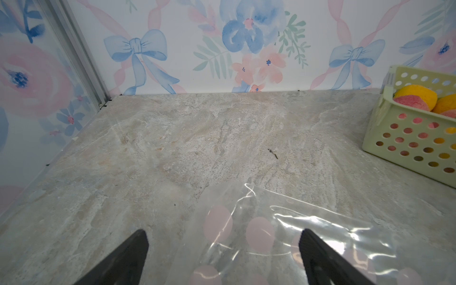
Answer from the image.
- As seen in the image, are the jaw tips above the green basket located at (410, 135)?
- No.
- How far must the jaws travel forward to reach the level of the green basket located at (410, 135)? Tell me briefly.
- Around 13.4 cm to go.
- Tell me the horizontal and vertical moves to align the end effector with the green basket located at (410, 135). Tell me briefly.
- 25.1 cm right and 0.2 cm up, then it's aligned.
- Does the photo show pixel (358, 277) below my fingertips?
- Yes.
